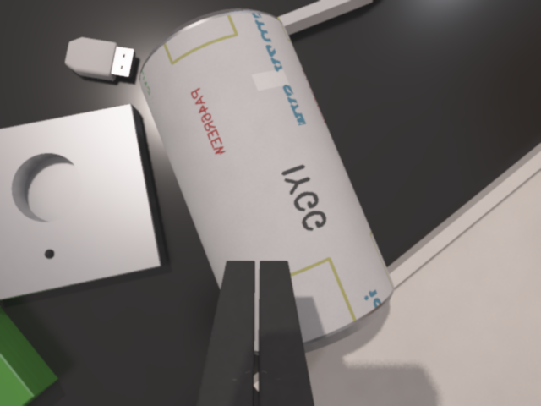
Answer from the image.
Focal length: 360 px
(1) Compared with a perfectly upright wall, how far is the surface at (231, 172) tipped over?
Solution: ~73°.
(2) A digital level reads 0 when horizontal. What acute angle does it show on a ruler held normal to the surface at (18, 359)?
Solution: ~0°.
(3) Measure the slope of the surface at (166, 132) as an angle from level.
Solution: ~59°.
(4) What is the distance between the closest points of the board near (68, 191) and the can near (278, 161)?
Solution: ~0.7 inches.
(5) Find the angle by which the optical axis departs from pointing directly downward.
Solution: ~4°.
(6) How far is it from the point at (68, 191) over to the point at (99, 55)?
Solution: ~2.8 inches.
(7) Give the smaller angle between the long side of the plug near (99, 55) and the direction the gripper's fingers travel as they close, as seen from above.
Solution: ~9°.
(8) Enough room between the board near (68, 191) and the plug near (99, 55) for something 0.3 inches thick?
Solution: Yes.
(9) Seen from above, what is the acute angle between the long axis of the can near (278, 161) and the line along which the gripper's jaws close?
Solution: ~67°.
